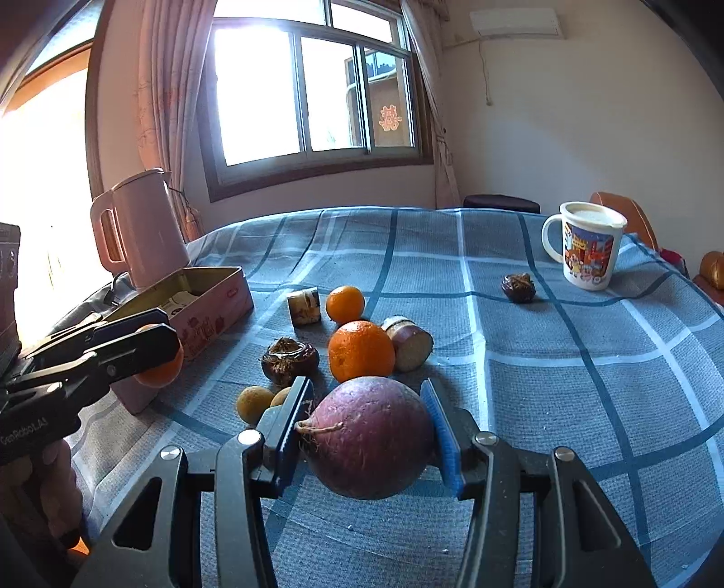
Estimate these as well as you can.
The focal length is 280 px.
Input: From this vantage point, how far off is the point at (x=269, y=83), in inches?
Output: 42.1 inches.
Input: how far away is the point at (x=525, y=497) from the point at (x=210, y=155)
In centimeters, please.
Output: 141.6 centimeters.
